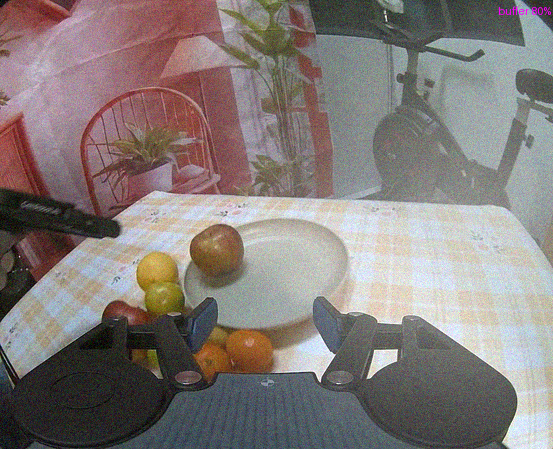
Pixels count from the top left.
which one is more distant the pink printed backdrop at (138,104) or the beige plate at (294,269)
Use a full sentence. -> Between the beige plate at (294,269) and the pink printed backdrop at (138,104), the one that lies farther from the camera is the pink printed backdrop.
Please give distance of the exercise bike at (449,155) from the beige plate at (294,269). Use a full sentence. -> The real-world distance between the exercise bike at (449,155) and the beige plate at (294,269) is approximately 83.3 cm.
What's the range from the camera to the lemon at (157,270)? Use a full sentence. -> The distance from the camera to the lemon at (157,270) is 29.0 cm.
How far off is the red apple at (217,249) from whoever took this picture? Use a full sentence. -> In camera coordinates, the red apple at (217,249) has a depth of 29.4 cm.
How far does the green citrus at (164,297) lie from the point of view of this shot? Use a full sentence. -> The depth of the green citrus at (164,297) is 25.6 cm.
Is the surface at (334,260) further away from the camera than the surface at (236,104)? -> No.
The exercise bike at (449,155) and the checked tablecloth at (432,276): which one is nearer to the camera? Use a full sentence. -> Of the two, the exercise bike at (449,155) and the checked tablecloth at (432,276), the one nearest the camera is the checked tablecloth.
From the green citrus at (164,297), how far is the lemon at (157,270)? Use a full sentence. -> The distance of the green citrus at (164,297) from the lemon at (157,270) is about 4.8 cm.
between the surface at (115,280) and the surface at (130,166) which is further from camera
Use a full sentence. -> Of the two, the surface at (115,280) and the surface at (130,166), the farther is the surface at (130,166).
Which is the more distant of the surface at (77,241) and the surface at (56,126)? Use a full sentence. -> Between the surface at (77,241) and the surface at (56,126), the greater distance from the camera belongs to the surface at (77,241).
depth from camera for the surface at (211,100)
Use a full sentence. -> In this image, the depth of the surface at (211,100) is roughly 71.2 cm.
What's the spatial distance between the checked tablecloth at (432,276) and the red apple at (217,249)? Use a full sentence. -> The straight-line distance between the checked tablecloth at (432,276) and the red apple at (217,249) is 25.7 cm.
